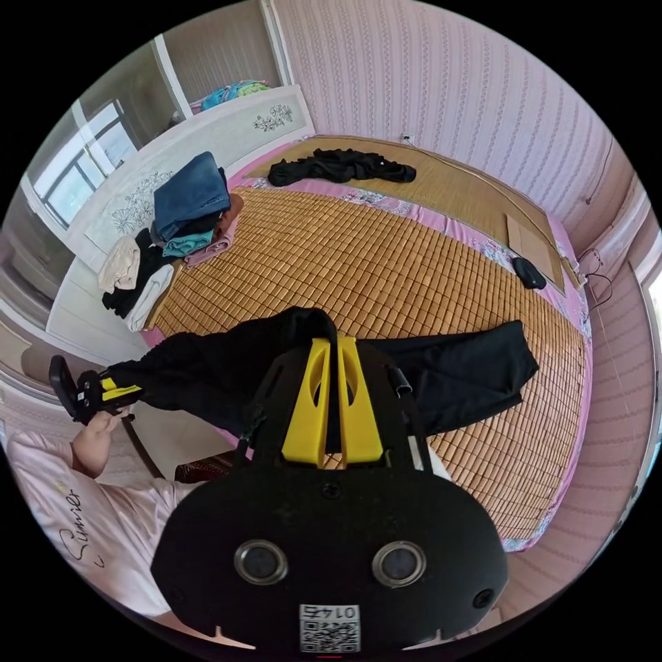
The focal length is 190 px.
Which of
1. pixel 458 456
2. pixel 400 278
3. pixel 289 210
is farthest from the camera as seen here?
pixel 289 210

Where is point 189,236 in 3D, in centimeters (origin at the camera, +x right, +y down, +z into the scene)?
(-54.0, -38.1, 55.3)

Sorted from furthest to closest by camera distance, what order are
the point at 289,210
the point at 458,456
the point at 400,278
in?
1. the point at 289,210
2. the point at 400,278
3. the point at 458,456

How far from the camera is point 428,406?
411 mm

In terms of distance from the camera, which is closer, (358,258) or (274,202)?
(358,258)

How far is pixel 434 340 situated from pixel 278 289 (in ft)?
1.590

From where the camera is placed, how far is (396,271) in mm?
569

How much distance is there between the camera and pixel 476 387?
41.2 centimetres

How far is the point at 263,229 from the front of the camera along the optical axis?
69.9 cm

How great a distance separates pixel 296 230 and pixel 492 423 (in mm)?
909

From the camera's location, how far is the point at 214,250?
26.38 inches

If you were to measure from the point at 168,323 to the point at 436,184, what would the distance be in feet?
4.653

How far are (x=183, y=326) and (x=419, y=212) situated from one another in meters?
1.031

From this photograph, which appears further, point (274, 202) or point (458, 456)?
point (274, 202)

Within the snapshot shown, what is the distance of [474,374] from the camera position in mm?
431

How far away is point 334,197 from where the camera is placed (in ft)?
2.399

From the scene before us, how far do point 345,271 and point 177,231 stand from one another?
0.656m

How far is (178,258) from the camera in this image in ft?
2.074

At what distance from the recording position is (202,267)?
668 mm

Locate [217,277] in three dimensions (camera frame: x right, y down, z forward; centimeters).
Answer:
(-43.7, -22.9, 63.7)

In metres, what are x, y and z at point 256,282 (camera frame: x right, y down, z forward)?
(-0.258, -0.187, 0.606)

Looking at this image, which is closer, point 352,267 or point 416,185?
point 352,267

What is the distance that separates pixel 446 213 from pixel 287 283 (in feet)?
2.440
